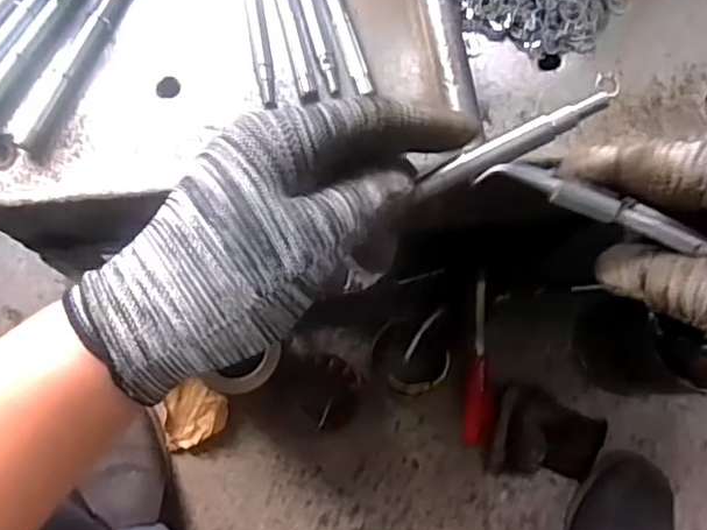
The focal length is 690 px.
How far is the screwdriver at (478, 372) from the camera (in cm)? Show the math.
Edge pixels: (483, 275), (473, 448)
Physical size across the line of sight ≈ 19.7 cm
Size in the image = sqrt((483 - 473)^2 + (448 - 275)^2) = 173 px
Depth = focal length * physical size / size in the image = 690 * 19.7 / 173 = 78.6 cm
